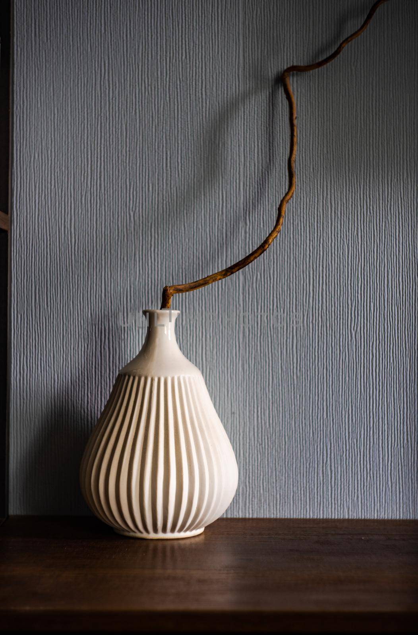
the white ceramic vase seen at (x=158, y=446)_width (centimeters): 12.3
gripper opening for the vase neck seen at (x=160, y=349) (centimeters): 3.5
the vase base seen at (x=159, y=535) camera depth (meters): 0.722
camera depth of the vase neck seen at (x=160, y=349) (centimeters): 73.3
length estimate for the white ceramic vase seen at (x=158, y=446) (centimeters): 19.7
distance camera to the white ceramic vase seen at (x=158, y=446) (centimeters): 70.5
